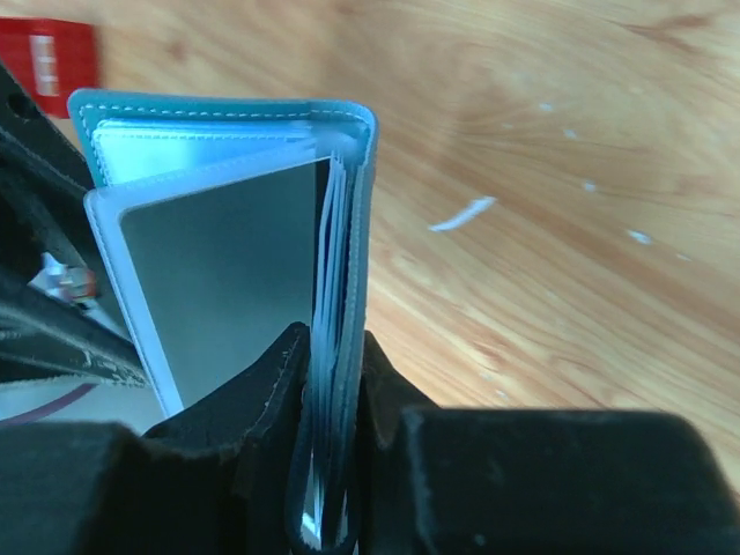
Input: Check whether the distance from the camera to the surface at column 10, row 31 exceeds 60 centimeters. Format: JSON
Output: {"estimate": false}
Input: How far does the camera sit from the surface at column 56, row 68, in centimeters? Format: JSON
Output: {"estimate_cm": 32.8}
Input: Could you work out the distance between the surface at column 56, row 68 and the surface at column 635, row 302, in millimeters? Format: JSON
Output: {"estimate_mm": 377}
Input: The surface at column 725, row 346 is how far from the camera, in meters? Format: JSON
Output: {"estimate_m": 0.183}
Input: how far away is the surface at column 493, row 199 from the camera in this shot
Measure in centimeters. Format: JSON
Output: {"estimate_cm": 21.6}
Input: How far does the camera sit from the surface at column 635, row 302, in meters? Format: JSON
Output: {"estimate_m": 0.196}
